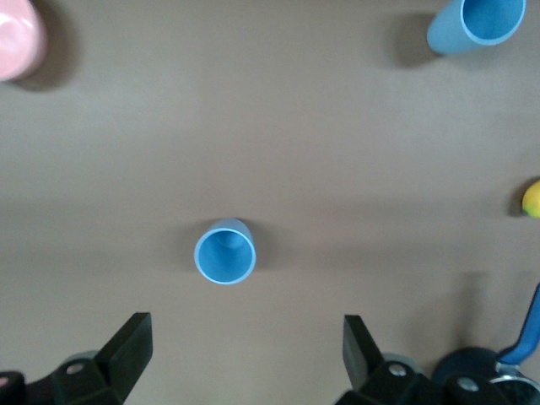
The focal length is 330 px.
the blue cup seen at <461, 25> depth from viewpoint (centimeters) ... 39.2
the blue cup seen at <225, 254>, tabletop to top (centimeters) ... 10.4
